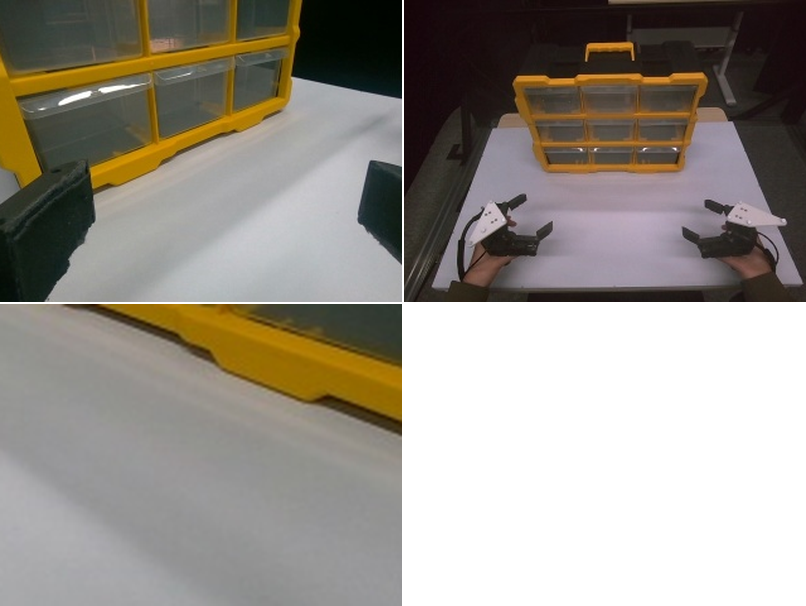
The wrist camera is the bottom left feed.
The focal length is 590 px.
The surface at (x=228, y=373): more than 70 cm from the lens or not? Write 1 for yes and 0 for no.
0

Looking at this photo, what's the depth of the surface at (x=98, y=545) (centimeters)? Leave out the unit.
20.7

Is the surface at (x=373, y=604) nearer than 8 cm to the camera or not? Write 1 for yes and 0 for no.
0

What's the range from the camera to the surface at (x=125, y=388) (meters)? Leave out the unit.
0.292

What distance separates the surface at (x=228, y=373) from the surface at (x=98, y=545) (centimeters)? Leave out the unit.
13.3

